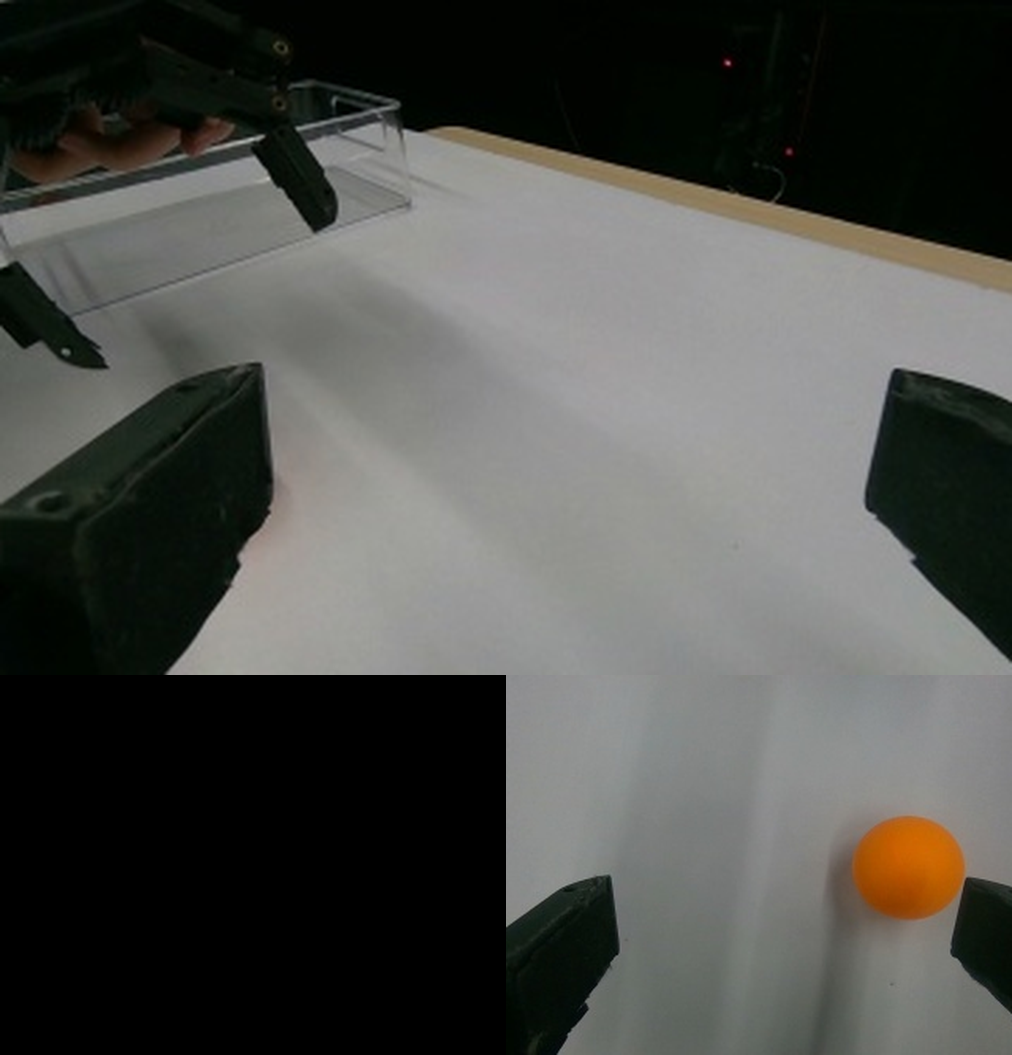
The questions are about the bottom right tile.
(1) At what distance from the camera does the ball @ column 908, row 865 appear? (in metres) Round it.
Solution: 0.12 metres
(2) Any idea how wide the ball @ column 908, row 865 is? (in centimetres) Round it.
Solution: 4 centimetres
